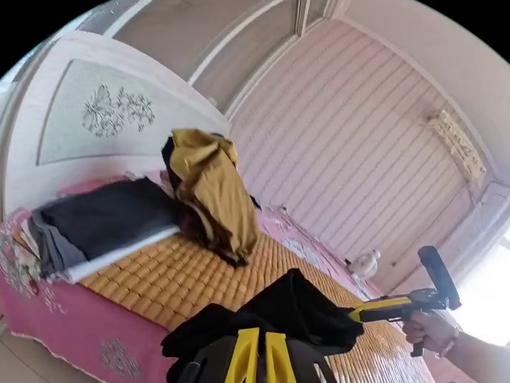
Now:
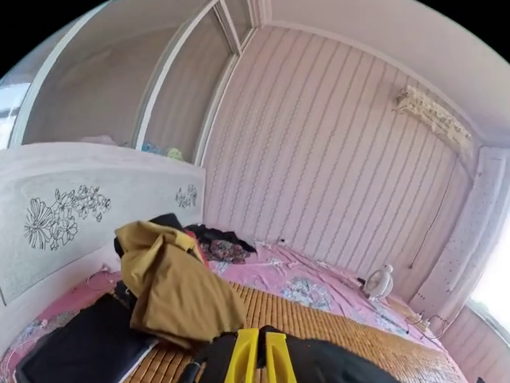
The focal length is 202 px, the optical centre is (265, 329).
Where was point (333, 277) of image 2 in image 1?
[324, 250]
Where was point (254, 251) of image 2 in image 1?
[259, 208]
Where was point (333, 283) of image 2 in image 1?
[324, 253]
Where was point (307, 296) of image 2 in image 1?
[302, 252]
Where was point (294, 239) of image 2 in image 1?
[295, 210]
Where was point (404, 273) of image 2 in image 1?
[386, 269]
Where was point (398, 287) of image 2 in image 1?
[378, 280]
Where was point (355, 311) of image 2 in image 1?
[340, 278]
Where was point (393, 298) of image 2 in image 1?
[372, 285]
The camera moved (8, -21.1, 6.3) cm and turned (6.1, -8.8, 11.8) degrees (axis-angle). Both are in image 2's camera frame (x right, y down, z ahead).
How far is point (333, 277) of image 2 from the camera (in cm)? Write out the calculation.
Same point in image 1: (324, 250)
Lens distortion: too large to triangulate
Depth ~ 159.0 cm
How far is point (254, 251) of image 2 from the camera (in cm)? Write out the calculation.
Same point in image 1: (259, 208)
Lens distortion: too large to triangulate
Depth ~ 148.9 cm
